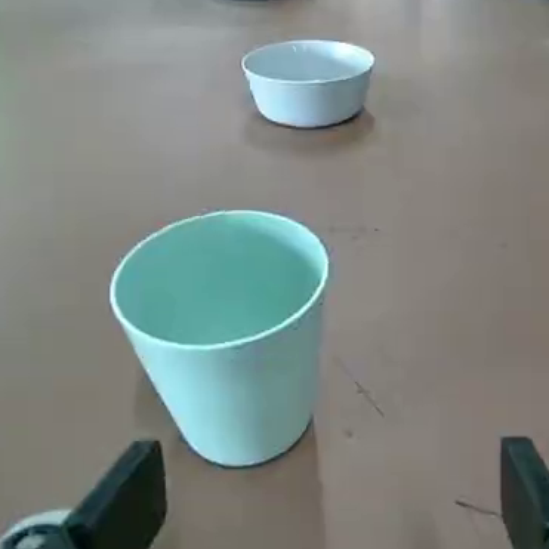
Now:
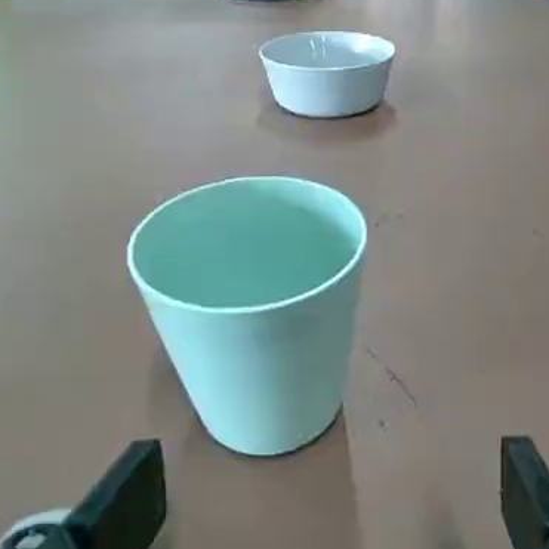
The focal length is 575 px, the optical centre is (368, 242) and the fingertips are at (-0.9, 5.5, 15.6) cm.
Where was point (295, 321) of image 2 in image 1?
[264, 354]
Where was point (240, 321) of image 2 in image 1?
[215, 357]
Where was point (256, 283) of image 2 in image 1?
[231, 311]
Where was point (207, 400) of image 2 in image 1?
[188, 421]
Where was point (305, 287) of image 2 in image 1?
[274, 321]
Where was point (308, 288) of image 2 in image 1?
[276, 322]
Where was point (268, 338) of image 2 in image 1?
[241, 370]
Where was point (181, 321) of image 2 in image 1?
[161, 357]
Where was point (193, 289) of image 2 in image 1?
[172, 320]
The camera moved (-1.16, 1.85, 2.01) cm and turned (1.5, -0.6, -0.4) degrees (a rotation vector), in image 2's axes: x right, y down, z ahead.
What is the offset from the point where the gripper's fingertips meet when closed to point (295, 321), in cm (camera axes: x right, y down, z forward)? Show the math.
Match in image 1: (264, 354)
Lens distortion: small
Without the rotation = (264, 354) rotated by (-1.5, 0.6, 0.4) degrees = (269, 369)
Disparity in y = 369 - 321 = 48 px
Pixels from centre = 369 - 242 = 127 px
Depth = (focal length · move down - pixels from centre · move ahead) / disparity = (575 · 1.85 - 127 · 2.01) / 48 = (1063.75 - 255.27) / 48 = 808.48 / 48 = 16.8 cm
Right of the camera = (x - centre x) · depth / focal length = (295 - 368) · 16.8 / 575 = -2.1 cm
Down from the camera = (y - centre y) · depth / focal length = (321 - 242) · 16.8 / 575 = 2.3 cm
Offset = (right, down, depth) - fingertips = (-2.1, 2.3, 16.8) - (-0.9, 5.5, 15.6) = (-1.2, -3.2, 1.2) cm
Between the fingers? no
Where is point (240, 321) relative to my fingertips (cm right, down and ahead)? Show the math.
Match in image 1: (215, 357)
Lens distortion: small
Without the rotation = (215, 357) rotated by (-1.5, 0.6, 0.4) degrees = (220, 371)
Disparity in y = 371 - 321 = 50 px
Pixels from centre = 371 - 242 = 129 px
Depth = (focal length · move down - pixels from centre · move ahead) / disparity = (575 · 1.85 - 129 · 2.01) / 50 = (1063.75 - 259.29) / 50 = 804.46 / 50 = 16.1 cm
Right of the camera = (x - centre x) · depth / focal length = (240 - 368) · 16.1 / 575 = -3.6 cm
Down from the camera = (y - centre y) · depth / focal length = (321 - 242) · 16.1 / 575 = 2.2 cm
Offset = (right, down, depth) - fingertips = (-3.6, 2.2, 16.1) - (-0.9, 5.5, 15.6) = (-2.7, -3.3, 0.5) cm
Between the fingers? no
